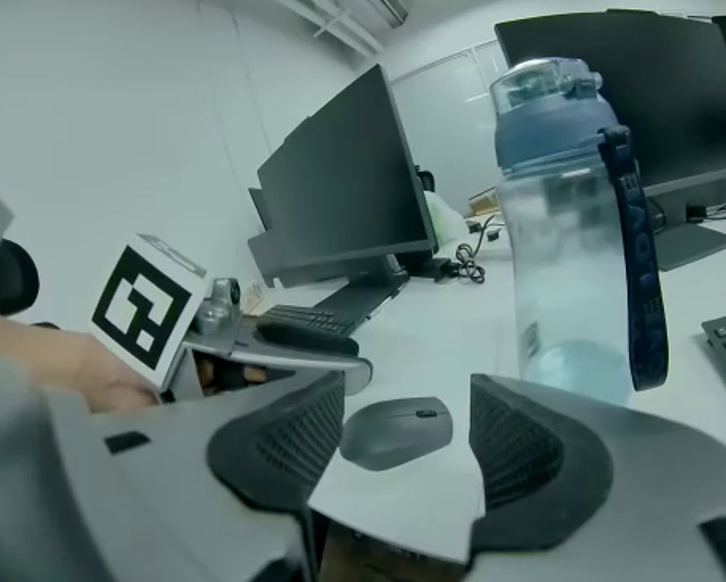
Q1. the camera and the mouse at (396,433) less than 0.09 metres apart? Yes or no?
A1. no

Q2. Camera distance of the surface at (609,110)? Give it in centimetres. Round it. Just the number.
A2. 5

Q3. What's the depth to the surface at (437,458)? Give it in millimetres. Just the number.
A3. 183

